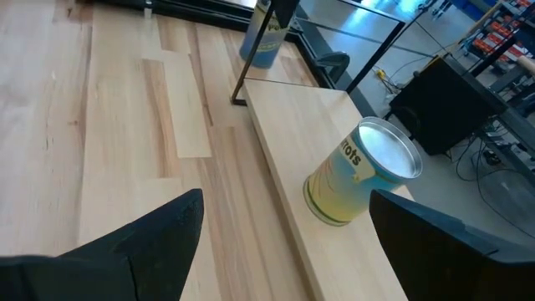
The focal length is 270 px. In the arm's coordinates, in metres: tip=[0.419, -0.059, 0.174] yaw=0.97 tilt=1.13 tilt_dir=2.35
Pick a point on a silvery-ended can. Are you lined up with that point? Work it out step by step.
Silvery-ended can: at (374, 161)
Going straight down, the gripper lands: below the image
Gap right in the image ≈ 0.101 m
Gap up in the image ≈ 0.084 m
Image right, in the arm's axes = (cos(yaw), sin(yaw)) = (cos(0.97), sin(0.97)) = (0.565, 0.825)
Image up, in the arm's axes = (-sin(yaw), cos(yaw)) = (-0.825, 0.565)
Move = gap right * image right + gap up * image up = 0.101 * (0.565, 0.825) + 0.084 * (-0.825, 0.565) = (-0.012, 0.131) m
Target = tip + move = (0.419, -0.059) + (-0.012, 0.131) = (0.407, 0.072) m
Distance to move = sqrt((-0.012)^2 + 0.131^2) = 0.132 m
Lined up (within 0.02 m)? 0.132 >= 0.02, so no
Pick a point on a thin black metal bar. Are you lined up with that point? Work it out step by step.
Thin black metal bar: at (387, 42)
Going straight down, the gripper lands: below the image
Gap right in the image ≈ 0.197 m
Gap up in the image ≈ 0.337 m
Image right, in the arm's axes = (cos(yaw), sin(yaw)) = (cos(0.97), sin(0.97)) = (0.565, 0.825)
Image up, in the arm's axes = (-sin(yaw), cos(yaw)) = (-0.825, 0.565)
Move = gap right * image right + gap up * image up = 0.197 * (0.565, 0.825) + 0.337 * (-0.825, 0.565) = (-0.167, 0.353) m
Target = tip + move = (0.419, -0.059) + (-0.167, 0.353) = (0.252, 0.294) m
Distance to move = sqrt((-0.167)^2 + 0.353^2) = 0.391 m
Lined up (within 0.02 m)? 0.391 >= 0.02, so no
